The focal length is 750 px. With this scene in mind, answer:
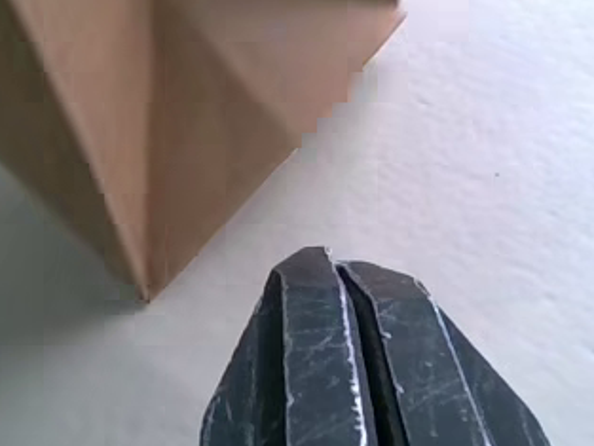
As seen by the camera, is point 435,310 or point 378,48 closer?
point 435,310

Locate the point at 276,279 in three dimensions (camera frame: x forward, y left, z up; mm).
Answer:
(82, 2, -6)

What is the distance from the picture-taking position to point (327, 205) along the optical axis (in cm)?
15.5

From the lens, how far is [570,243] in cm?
14.7

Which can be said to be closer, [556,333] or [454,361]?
[454,361]

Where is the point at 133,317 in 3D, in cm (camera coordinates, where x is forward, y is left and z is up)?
(14.8, 3.2, -1.9)

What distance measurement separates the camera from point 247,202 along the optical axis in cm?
15.8

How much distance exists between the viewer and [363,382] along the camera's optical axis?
2.70 inches

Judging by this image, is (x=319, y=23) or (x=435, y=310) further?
(x=319, y=23)

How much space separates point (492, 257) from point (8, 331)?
9.7 cm

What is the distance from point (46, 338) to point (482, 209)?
0.09 meters

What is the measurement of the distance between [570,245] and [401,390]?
3.58 inches

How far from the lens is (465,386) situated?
69 mm

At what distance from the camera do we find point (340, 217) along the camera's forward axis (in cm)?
15.3

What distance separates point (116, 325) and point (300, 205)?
0.04m

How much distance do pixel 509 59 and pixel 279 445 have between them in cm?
12.6

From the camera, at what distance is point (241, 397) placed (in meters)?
0.07

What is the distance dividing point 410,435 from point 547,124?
0.11 m

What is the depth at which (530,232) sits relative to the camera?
14.8 cm

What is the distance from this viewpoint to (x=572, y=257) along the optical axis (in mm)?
145

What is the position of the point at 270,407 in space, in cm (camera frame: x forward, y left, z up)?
(6.6, 0.2, -1.6)
